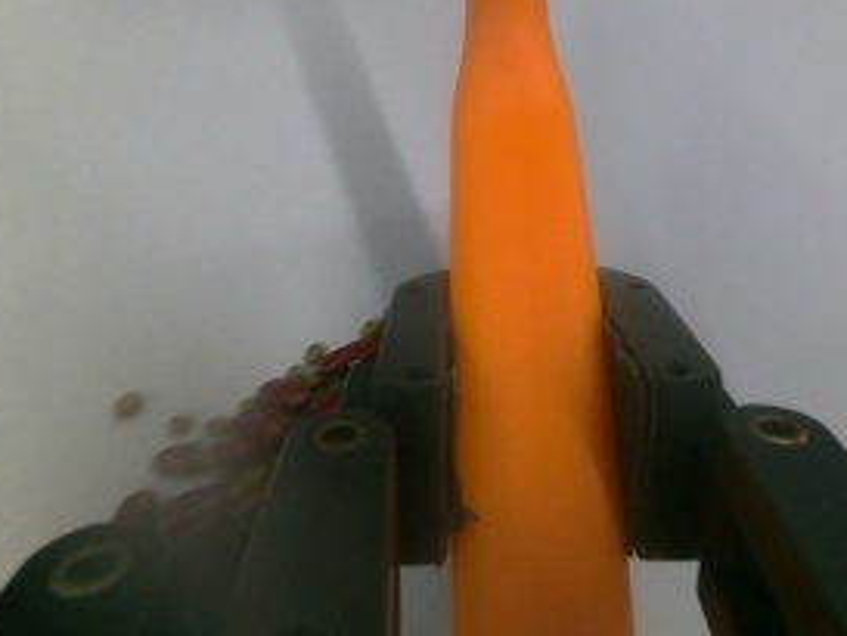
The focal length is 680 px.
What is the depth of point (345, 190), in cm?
18.2
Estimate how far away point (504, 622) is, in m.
0.074
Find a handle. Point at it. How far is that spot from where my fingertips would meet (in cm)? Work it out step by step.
Where the fingertips would meet: at (514, 326), depth ≈ 11.2 cm
Handle: at (519, 150), depth ≈ 9.6 cm
Ahead = object depth − fingertip depth = 9.6 − 11.2 = -1.6 cm
Right of the fingertips ≈ 0.0 cm
Down from the fingertips ≈ -2.6 cm
Straight-line distance = √(ahead² + right² + down²) = √((-1.6)² + 0.0² + (-2.6)²) = 3.1 cm
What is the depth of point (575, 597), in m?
0.074
